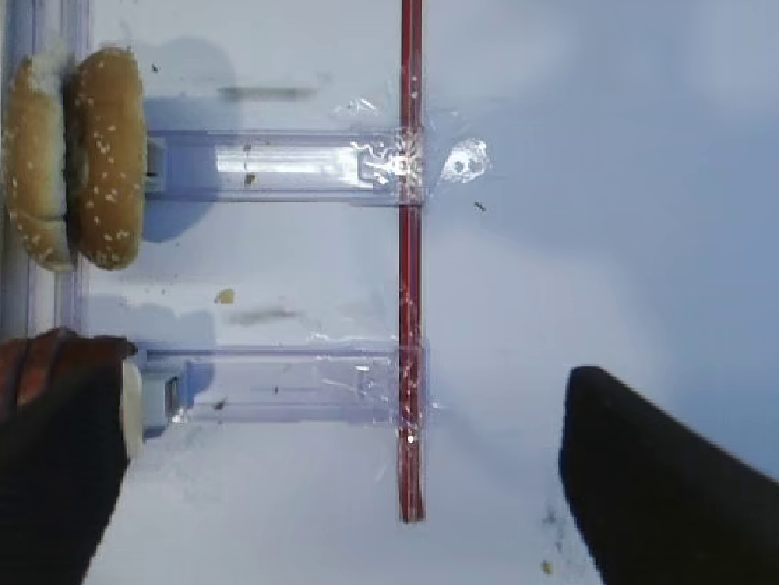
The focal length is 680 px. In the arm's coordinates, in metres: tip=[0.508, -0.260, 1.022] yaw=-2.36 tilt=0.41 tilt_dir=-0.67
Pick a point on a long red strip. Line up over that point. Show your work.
Long red strip: at (409, 221)
Where the gripper would land: (360, 309)
Error right in the image ≈ 0.024 m
Error up in the image ≈ 0.043 m
Image right, in the arm's axes = (cos(yaw), sin(yaw)) = (cos(-2.36), sin(-2.36)) = (-0.710, -0.704)
Image up, in the arm's axes = (-sin(yaw), cos(yaw)) = (0.704, -0.710)
Move = error right × image right + error up × image up = 0.024 × (-0.710, -0.704) + 0.043 × (0.704, -0.710) = (0.013, -0.047) m
Target = tip + move = (0.508, -0.260) + (0.013, -0.047) = (0.521, -0.307) m
Distance to move = √(0.013² + (-0.047)²) = 0.049 m
Lined up to begin with (within 0.02 m)? 0.049 ≥ 0.02, so no
